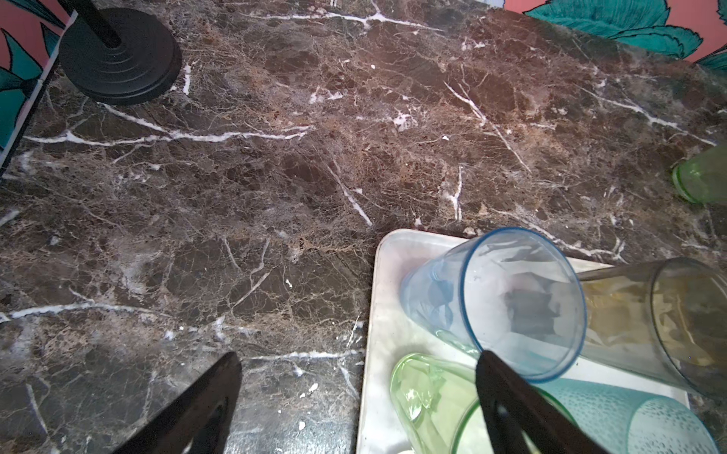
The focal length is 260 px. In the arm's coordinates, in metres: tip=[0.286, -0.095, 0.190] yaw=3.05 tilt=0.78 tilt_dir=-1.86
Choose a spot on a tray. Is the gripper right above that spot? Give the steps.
Tray: pixel (397, 338)
Spot straight below the gripper: (324, 325)
Offset right in the picture ≈ 0.075 m
Offset up in the picture ≈ -0.011 m
Picture right, in the arm's axes = (cos(yaw), sin(yaw)) = (cos(3.05), sin(3.05)) = (-0.996, 0.091)
Picture up, in the arm's axes = (-sin(yaw), cos(yaw)) = (-0.091, -0.996)
Move = offset right × picture right + offset up × picture up = 0.075 × (-0.996, 0.091) + (-0.011) × (-0.091, -0.996) = (-0.074, 0.018) m
Target = tip + move = (0.286, -0.095) + (-0.074, 0.018) = (0.212, -0.077) m
Distance to move = √((-0.074)² + 0.018²) = 0.076 m
Lined up (within 0.02 m)? 0.076 ≥ 0.02, so no
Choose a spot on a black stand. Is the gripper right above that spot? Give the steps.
Black stand: pixel (119, 54)
Spot straight below the gripper: (324, 325)
Offset right in the picture ≈ -0.231 m
Offset up in the picture ≈ 0.261 m
Picture right, in the arm's axes = (cos(yaw), sin(yaw)) = (cos(3.05), sin(3.05)) = (-0.996, 0.091)
Picture up, in the arm's axes = (-sin(yaw), cos(yaw)) = (-0.091, -0.996)
Move = offset right × picture right + offset up × picture up = -0.231 × (-0.996, 0.091) + 0.261 × (-0.091, -0.996) = (0.206, -0.281) m
Target = tip + move = (0.286, -0.095) + (0.206, -0.281) = (0.492, -0.376) m
Distance to move = √(0.206² + (-0.281)²) = 0.348 m
Lined up (within 0.02 m)? 0.348 ≥ 0.02, so no
